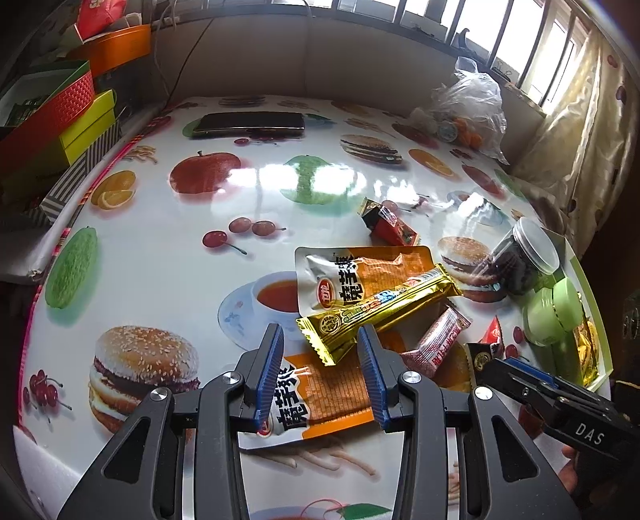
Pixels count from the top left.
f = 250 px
- distance from camera to the spot at pixel (276,365): 3.9 inches
- range to the spot at pixel (413,311): 6.3 inches
- the spot at pixel (302,343) distance to camera: 5.9 inches
- the spot at pixel (438,305) depth from viewpoint: 6.8 inches
- distance from the spot at pixel (324,325) to the spot at pixel (307,258): 2.1 inches
- the spot at pixel (297,430) depth (from camera): 4.7 inches
- which nearer the spot at pixel (307,258) or the spot at pixel (324,325): the spot at pixel (324,325)
- distance from the spot at pixel (413,311) to the spot at pixel (438,305): 1.2 inches
